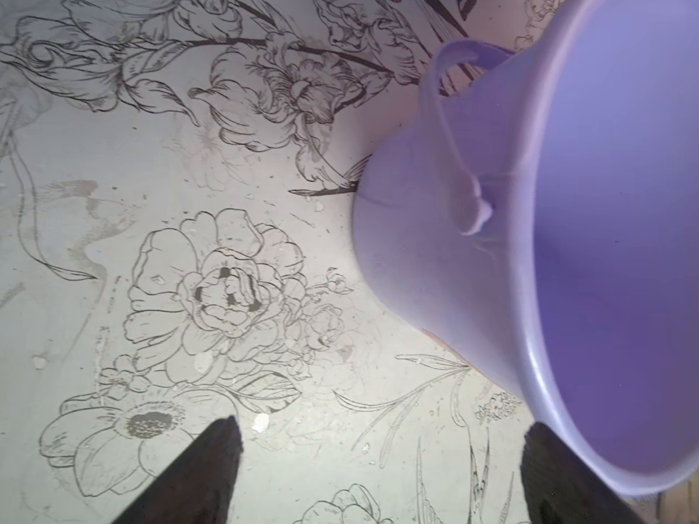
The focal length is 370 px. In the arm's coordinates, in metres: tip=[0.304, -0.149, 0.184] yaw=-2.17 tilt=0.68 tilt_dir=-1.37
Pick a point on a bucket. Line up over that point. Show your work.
Bucket: pixel (638, 176)
Spot straight below the gripper: (252, 313)
Gap right in the picture ~ 0.214 m
Gap up in the picture ~ 0.082 m
Picture right, in the arm's axes = (cos(yaw), sin(yaw)) = (cos(-2.17), sin(-2.17)) = (-0.564, -0.826)
Picture up, in the arm's axes = (-sin(yaw), cos(yaw)) = (0.826, -0.564)
Move = gap right * picture right + gap up * picture up = 0.214 * (-0.564, -0.826) + 0.082 * (0.826, -0.564) = (-0.053, -0.223) m
Target = tip + move = (0.304, -0.149) + (-0.053, -0.223) = (0.251, -0.372) m
Length of the move = sqrt((-0.053)**2 + (-0.223)**2) = 0.229 m
Already lined up (within 0.02 m)? 0.229 >= 0.02, so no
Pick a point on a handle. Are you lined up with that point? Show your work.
Handle: pixel (461, 186)
Spot straight below the gripper: (252, 313)
Gap right in the picture ~ 0.034 m
Gap up in the picture ~ 0.064 m
Picture right, in the arm's axes = (cos(yaw), sin(yaw)) = (cos(-2.17), sin(-2.17)) = (-0.564, -0.826)
Picture up, in the arm's axes = (-sin(yaw), cos(yaw)) = (0.826, -0.564)
Move = gap right * picture right + gap up * picture up = 0.034 * (-0.564, -0.826) + 0.064 * (0.826, -0.564) = (0.034, -0.064) m
Target = tip + move = (0.304, -0.149) + (0.034, -0.064) = (0.338, -0.213) m
Length of the move = sqrt(0.034**2 + (-0.064)**2) = 0.072 m
Lined up (within 0.02 m)? 0.072 >= 0.02, so no
